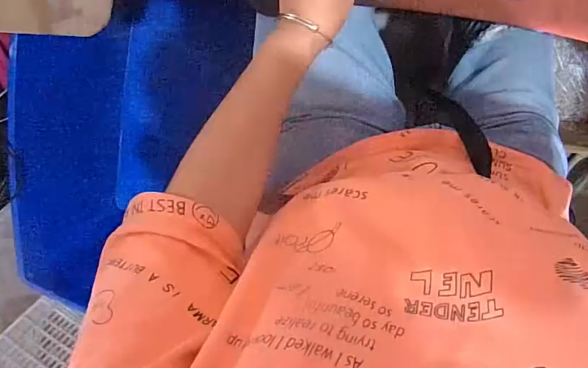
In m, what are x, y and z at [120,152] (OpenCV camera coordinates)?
(-0.452, -0.075, 1.093)

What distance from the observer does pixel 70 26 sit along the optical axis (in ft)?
1.529

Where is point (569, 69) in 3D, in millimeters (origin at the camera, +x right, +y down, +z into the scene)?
(598, -232, 800)

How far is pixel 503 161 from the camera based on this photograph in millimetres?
432

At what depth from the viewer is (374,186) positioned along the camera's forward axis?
323mm

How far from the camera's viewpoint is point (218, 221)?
31.1cm

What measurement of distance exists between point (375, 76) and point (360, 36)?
48 millimetres

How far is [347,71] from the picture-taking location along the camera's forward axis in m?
0.452

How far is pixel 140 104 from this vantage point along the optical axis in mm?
1095

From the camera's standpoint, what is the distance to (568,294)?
211 millimetres

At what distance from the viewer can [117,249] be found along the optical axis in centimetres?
29.4

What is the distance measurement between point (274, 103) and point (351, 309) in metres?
0.182

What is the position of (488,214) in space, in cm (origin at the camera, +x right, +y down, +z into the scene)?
(13.4, 2.4, 28.5)

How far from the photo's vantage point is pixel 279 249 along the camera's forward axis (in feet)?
0.969
